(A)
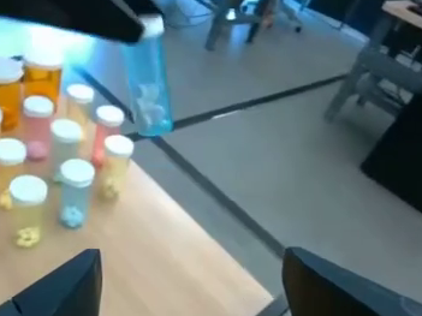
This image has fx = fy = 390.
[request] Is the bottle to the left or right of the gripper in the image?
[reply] left
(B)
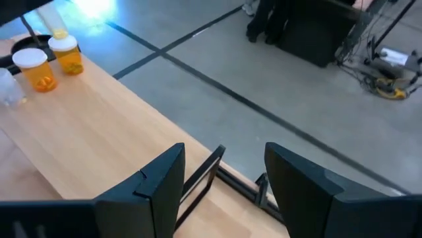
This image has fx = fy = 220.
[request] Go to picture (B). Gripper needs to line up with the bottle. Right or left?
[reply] left
